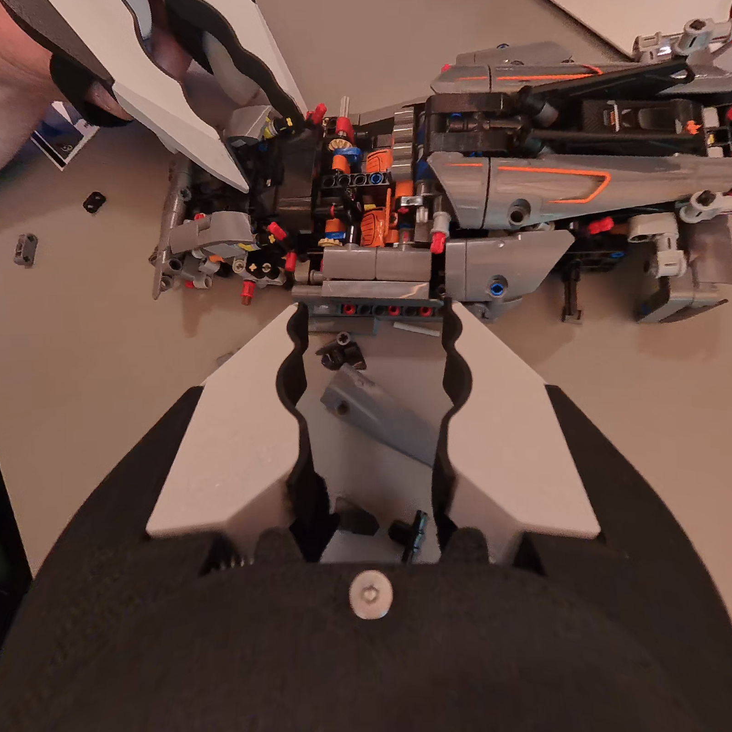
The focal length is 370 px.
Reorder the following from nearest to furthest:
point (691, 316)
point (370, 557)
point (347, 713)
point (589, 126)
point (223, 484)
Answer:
point (347, 713) → point (223, 484) → point (589, 126) → point (691, 316) → point (370, 557)

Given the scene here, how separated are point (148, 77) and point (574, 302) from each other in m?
0.211

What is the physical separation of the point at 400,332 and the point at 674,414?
0.125 metres

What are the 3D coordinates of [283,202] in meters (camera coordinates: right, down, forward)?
(-0.038, -0.077, 0.169)

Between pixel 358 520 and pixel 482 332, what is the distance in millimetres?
112

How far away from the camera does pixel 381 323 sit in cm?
19.5

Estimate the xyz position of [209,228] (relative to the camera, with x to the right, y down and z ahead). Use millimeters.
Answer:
(-75, -67, 176)

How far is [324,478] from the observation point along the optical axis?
0.192 m

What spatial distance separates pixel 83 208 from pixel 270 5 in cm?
19.8

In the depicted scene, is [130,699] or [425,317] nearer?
[130,699]

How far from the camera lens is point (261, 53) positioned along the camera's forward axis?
17.2cm

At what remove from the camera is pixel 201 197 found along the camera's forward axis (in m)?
0.197

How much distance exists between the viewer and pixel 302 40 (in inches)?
9.25

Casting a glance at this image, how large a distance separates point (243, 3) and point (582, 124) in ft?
0.559

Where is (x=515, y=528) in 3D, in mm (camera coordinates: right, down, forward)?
(25, 27, 64)

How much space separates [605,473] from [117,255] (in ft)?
0.970

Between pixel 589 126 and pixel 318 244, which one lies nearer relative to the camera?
pixel 589 126

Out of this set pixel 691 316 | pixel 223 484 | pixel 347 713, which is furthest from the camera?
pixel 691 316

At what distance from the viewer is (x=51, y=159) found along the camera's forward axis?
0.282 m

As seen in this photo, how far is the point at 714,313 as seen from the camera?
15.4 cm

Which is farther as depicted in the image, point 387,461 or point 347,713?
point 387,461

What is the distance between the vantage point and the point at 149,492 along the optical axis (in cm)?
6.9

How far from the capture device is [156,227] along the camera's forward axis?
0.245 m
